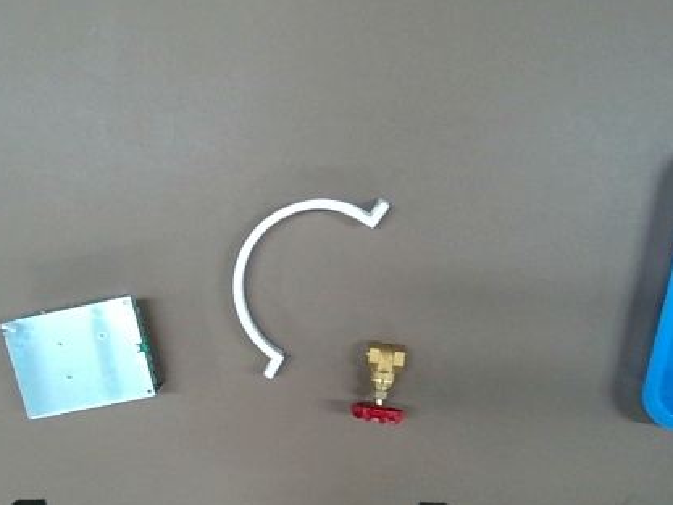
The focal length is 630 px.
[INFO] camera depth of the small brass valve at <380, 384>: 0.593 metres
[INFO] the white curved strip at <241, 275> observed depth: 0.582 metres
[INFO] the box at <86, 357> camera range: 0.565 metres
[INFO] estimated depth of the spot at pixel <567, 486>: 0.640 metres
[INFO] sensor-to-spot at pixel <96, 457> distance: 0.611 metres
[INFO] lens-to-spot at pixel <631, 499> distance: 0.645 metres
